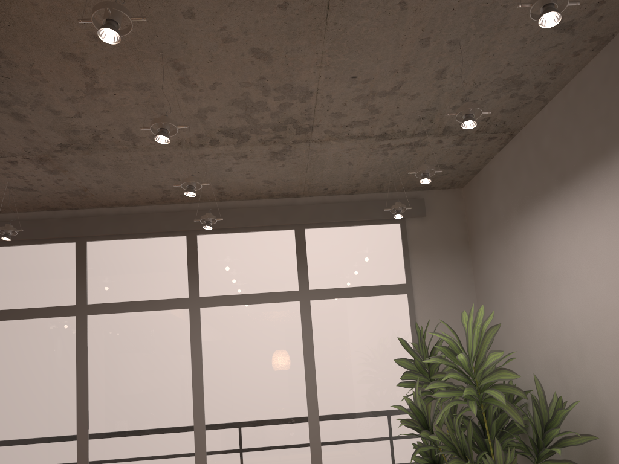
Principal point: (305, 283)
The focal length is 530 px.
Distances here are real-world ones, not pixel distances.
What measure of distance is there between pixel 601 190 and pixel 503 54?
95 centimetres

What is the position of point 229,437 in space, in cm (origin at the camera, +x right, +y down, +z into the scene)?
(-68, 137, 475)

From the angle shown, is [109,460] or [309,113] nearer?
[309,113]

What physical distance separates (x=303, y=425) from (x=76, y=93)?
321 cm

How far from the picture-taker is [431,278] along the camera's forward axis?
5.07m

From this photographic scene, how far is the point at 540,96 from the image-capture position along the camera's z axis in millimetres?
3460

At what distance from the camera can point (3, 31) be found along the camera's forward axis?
2449 millimetres

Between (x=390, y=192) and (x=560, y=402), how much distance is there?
106 inches

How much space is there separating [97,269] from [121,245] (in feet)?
1.01

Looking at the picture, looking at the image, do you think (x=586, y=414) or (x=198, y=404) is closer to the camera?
(x=586, y=414)

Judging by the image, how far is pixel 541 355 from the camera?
12.7 feet

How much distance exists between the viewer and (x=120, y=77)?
9.47ft

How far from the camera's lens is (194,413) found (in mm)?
4757

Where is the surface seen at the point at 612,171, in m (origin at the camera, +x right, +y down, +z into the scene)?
(1.69, -0.62, 2.94)

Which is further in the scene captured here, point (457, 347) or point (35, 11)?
point (457, 347)

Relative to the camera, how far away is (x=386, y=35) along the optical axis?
2691 millimetres

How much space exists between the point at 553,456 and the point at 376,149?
2588 mm

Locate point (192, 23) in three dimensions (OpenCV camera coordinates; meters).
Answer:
(-0.53, -1.21, 2.49)

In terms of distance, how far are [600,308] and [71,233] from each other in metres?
4.33

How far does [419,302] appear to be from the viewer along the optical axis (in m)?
5.03

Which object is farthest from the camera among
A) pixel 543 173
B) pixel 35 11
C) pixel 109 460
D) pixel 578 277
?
pixel 109 460

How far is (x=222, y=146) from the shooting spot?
12.7 feet

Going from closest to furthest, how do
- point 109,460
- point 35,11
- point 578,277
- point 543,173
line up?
point 35,11 → point 578,277 → point 543,173 → point 109,460
